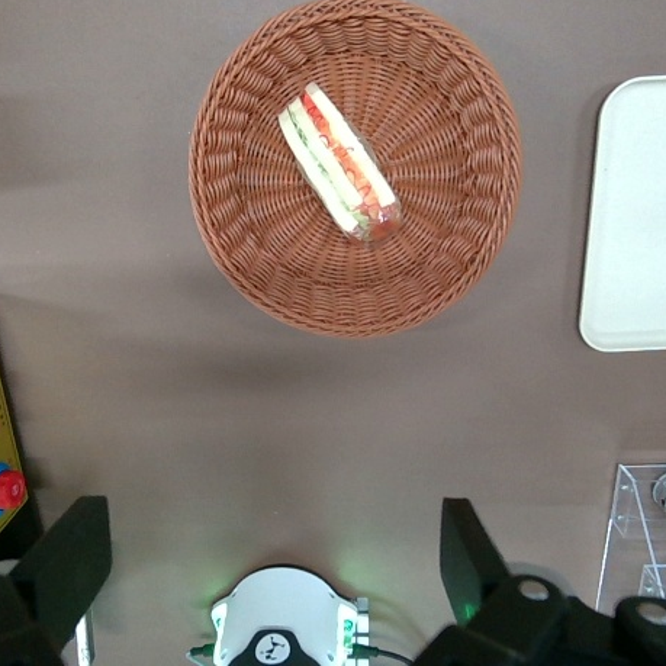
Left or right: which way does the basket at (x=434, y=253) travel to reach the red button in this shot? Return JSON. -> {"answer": "left"}
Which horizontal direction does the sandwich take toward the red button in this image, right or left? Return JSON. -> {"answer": "left"}
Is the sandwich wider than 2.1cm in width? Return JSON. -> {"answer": true}
